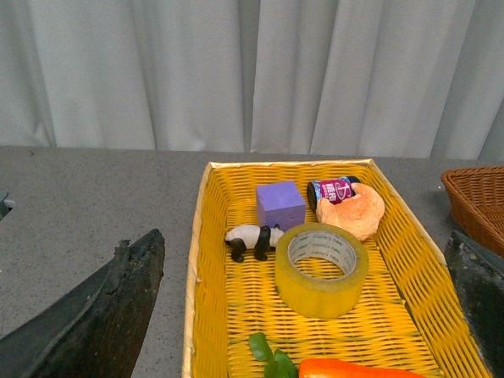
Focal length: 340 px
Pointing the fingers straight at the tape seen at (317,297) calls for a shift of 40 millimeters right and 224 millimeters down.
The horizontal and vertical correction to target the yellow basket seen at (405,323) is 143 millimeters right and 264 millimeters down.
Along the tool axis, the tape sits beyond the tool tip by 172 millimeters.
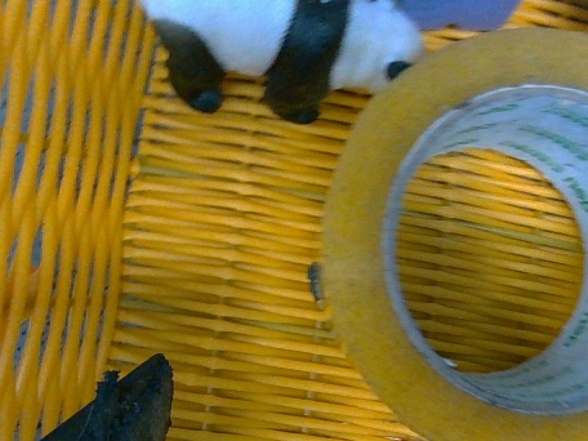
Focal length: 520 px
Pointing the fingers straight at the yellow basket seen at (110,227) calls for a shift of 79 millimeters left and 3 millimeters up.
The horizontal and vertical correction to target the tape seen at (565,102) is 49 millimeters right and 41 millimeters up.
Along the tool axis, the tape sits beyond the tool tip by 57 millimeters.
